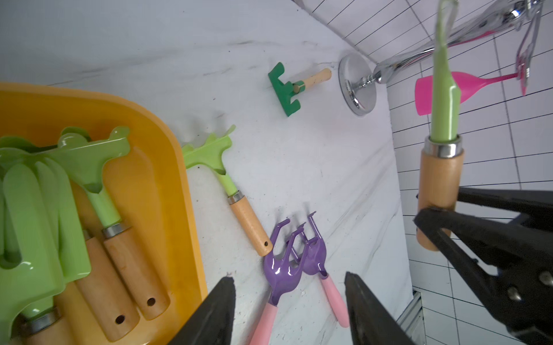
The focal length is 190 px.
Is the spot at (x=286, y=252) more remote from the camera than the spot at (x=164, y=220)?
[A] No
[B] Yes
B
Tell me how far into the scene the spot at (x=481, y=225) sits, measured from the camera.
[A] 6.1 cm
[B] 11.7 cm
B
Is the spot at (x=492, y=51) more in the foreground than the spot at (x=56, y=9)?
[A] No
[B] Yes
A
In this picture, how far from the camera is the spot at (x=387, y=314)?
[A] 6.6 cm
[B] 4.7 cm
[C] 9.3 cm
A
Please tell me the depth of the spot at (x=98, y=77) as seen from the camera.
[A] 10.7 cm
[B] 19.5 cm
B
Give me the direct distance from the spot at (x=164, y=220) to the spot at (x=98, y=77).
[A] 9.5 cm
[B] 21.6 cm
[C] 14.3 cm
C
